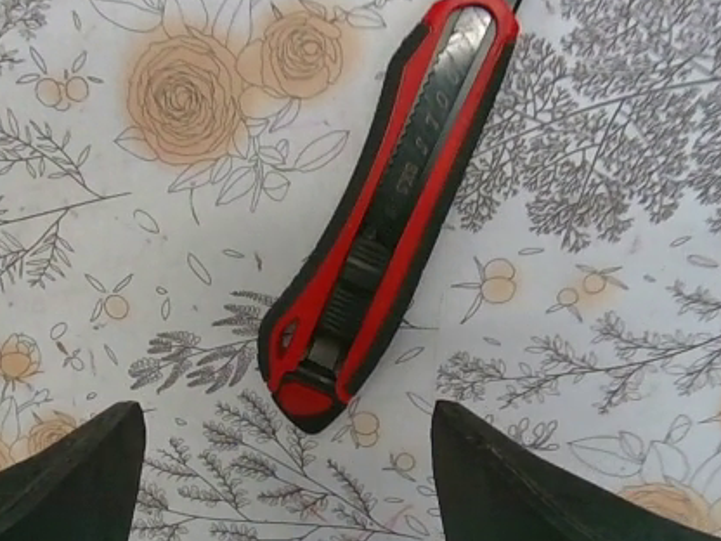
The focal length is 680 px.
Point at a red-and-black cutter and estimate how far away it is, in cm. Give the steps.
Pixel: (330, 328)
Opposite edges: (364, 146), (454, 190)
Size in the image = √((454 - 364)² + (190 - 146)²) = 100 px
Physical size ≈ 3.0 cm
Depth = focal length × physical size / size in the image = 680 × 3.0 / 100 = 20.4 cm
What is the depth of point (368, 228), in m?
0.21
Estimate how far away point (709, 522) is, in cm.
23.5
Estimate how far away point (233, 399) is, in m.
0.25
